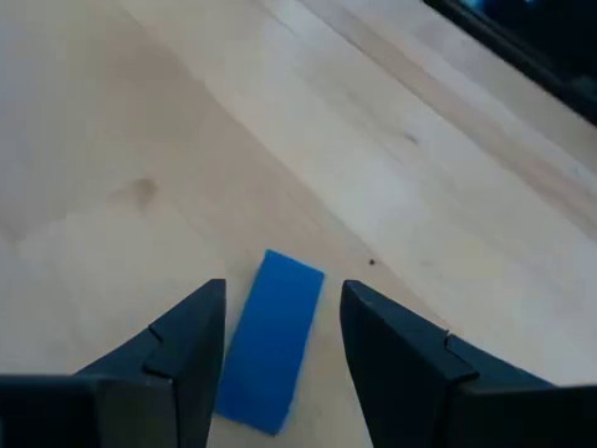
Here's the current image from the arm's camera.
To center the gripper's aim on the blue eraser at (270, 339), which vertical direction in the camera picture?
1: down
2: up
1: down
